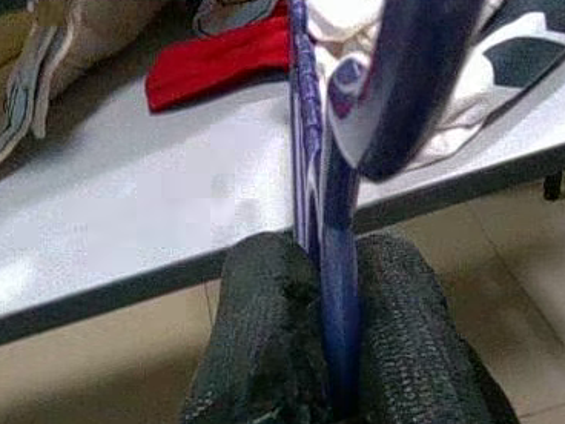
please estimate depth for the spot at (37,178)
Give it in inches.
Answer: 12.1 inches
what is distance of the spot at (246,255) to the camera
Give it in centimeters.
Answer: 8.0 centimeters
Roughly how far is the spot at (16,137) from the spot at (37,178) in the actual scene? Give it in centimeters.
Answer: 3.3 centimeters
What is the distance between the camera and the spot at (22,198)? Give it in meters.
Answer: 0.298 meters
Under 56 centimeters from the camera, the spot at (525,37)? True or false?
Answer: True
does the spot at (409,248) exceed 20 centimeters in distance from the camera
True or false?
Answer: False
